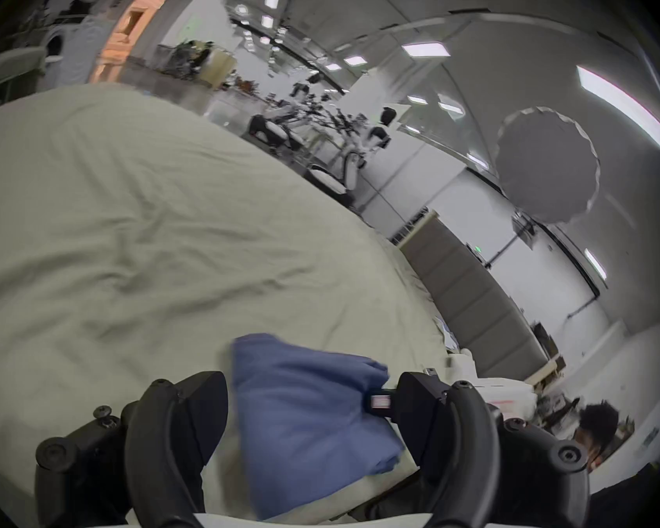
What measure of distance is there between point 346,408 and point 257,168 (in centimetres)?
71.9

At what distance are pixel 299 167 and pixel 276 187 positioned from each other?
334.5 centimetres

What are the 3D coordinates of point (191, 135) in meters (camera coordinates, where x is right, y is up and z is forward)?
(-0.409, 0.401, 0.516)

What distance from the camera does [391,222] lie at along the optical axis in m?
3.215

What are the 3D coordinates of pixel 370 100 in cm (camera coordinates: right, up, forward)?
(118.1, 450.2, 501.3)

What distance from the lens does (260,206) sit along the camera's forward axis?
48.8cm

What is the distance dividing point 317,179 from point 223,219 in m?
2.403

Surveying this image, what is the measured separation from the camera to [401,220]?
10.106 ft

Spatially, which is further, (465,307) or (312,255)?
(465,307)

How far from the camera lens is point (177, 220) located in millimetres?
267

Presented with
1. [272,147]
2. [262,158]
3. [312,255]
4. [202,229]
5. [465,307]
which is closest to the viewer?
[202,229]

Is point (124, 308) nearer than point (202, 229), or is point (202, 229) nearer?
point (124, 308)

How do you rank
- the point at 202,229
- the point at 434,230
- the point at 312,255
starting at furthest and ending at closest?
the point at 434,230 > the point at 312,255 > the point at 202,229

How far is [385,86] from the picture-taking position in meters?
4.771

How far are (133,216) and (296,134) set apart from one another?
17.332ft

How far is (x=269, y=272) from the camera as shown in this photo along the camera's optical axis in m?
0.340

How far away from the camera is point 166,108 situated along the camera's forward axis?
53.8 cm

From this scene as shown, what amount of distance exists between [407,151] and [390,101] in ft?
10.021

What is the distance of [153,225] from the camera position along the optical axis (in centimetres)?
22.7

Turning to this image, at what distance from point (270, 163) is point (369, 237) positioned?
575 millimetres

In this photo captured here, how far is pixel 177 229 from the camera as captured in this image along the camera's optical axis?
0.257 meters

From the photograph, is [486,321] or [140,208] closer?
[140,208]

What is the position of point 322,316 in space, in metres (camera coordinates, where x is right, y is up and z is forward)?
(-0.011, -0.088, 0.361)
